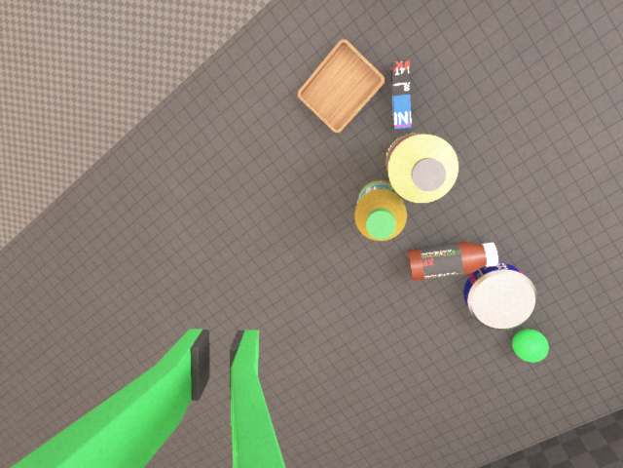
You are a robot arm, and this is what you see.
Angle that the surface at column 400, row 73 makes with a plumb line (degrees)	90
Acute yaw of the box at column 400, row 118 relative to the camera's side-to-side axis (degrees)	84
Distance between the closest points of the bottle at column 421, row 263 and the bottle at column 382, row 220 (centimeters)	4.5
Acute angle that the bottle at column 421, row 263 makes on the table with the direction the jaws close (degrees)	13
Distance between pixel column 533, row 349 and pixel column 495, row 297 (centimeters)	8.5
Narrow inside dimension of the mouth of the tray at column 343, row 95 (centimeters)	6.6
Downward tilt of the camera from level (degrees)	72
